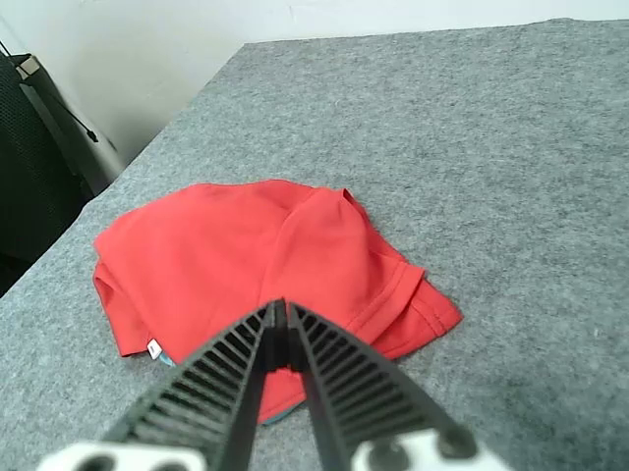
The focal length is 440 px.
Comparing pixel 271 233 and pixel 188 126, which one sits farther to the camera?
pixel 188 126

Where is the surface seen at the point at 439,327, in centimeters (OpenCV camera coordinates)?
(7.2, 5.2, 25.1)

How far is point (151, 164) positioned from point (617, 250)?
41.7cm

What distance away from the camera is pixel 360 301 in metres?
0.25

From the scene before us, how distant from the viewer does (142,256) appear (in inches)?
11.87

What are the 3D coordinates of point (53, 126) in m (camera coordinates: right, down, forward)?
(-0.311, -0.132, 0.533)

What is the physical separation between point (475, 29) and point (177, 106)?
51.4 cm

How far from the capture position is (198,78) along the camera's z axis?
697 millimetres

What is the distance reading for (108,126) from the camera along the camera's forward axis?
3.034 feet

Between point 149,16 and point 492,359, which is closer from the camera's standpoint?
point 492,359

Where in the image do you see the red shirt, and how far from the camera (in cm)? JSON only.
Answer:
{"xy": [227, 255], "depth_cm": 28.0}

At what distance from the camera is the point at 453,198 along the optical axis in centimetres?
31.5

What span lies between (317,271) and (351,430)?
0.595ft

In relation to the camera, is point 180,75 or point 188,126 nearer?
point 188,126

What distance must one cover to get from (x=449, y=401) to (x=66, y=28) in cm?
84.4

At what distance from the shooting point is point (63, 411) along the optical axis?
300 mm

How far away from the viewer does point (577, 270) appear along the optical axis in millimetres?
253

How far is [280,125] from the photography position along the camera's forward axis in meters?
0.45
